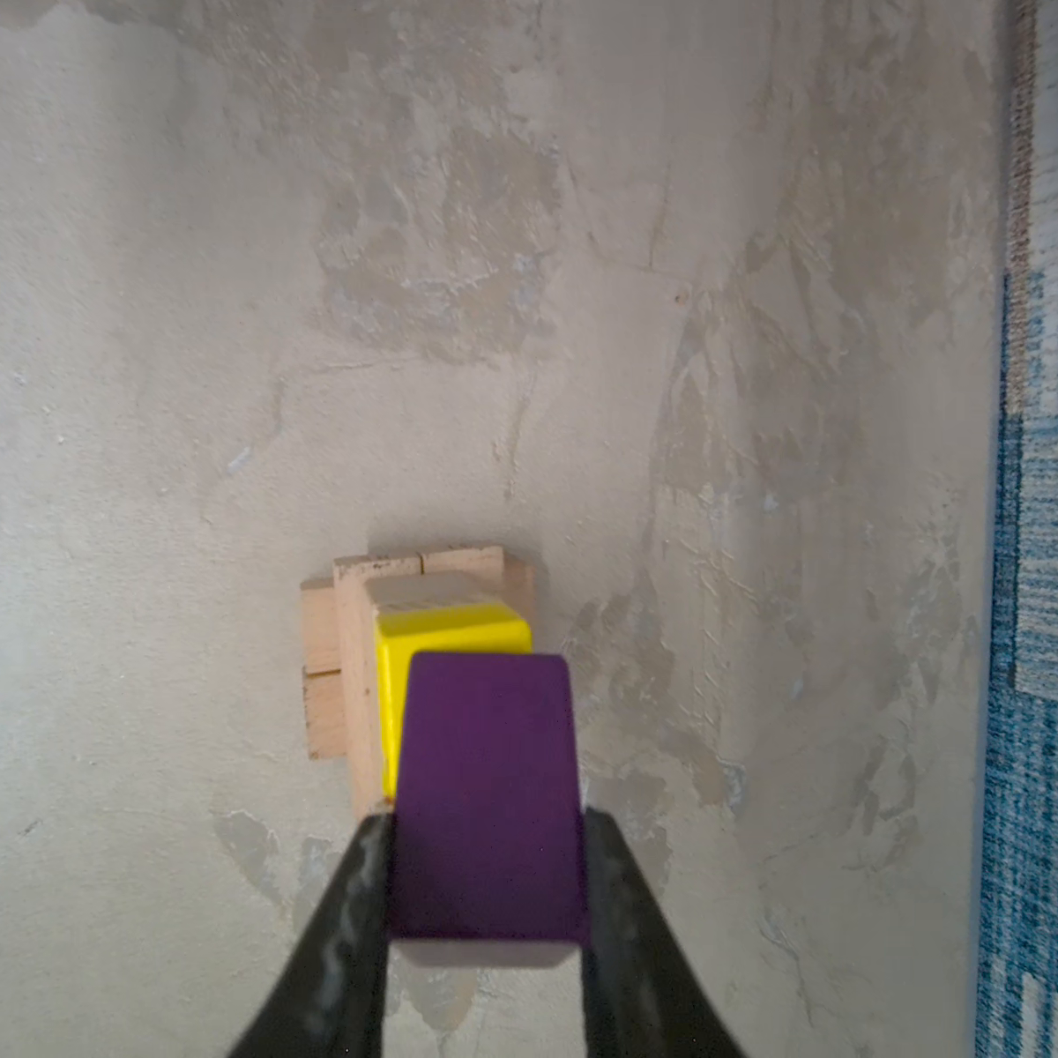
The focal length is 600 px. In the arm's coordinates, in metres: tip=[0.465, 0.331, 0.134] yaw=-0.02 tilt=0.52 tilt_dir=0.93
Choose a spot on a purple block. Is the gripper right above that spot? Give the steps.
Purple block: pixel (488, 741)
Where the gripper would land: (474, 862)
Gap right in the picture ≈ 0.004 m
Gap up in the picture ≈ 0.016 m
Picture right, in the arm's axes = (cos(yaw), sin(yaw)) = (cos(-0.02), sin(-0.02)) = (1.000, -0.020)
Picture up, in the arm's axes = (-sin(yaw), cos(yaw)) = (0.020, 1.000)
Move = gap right * picture right + gap up * picture up = 0.004 * (1.000, -0.020) + 0.016 * (0.020, 1.000) = (0.004, 0.016) m
Goal = tip + move = (0.465, 0.331) + (0.004, 0.016) = (0.469, 0.347) m
Distance to move = sqrt(0.004^2 + 0.016^2) = 0.016 m
Lined up (within 0.02 m)? 0.016 < 0.02, so yes
